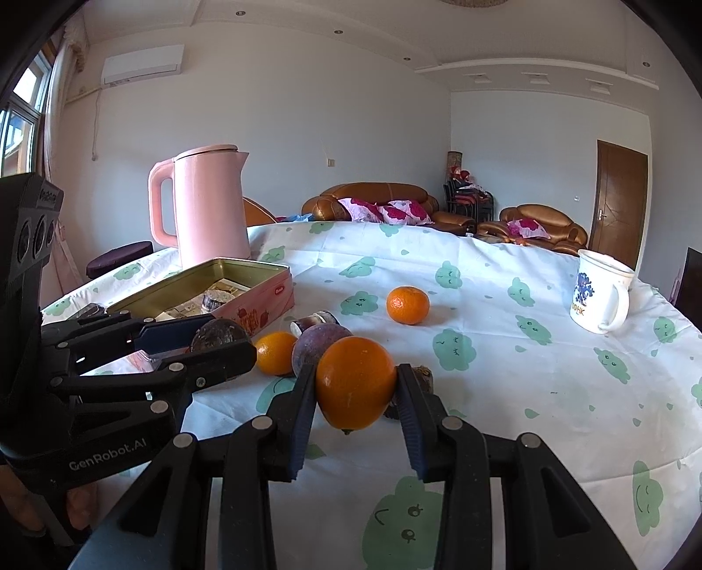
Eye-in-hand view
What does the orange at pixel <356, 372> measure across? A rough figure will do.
Roughly 3 cm.
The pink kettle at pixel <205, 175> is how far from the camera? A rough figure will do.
35 cm, roughly.
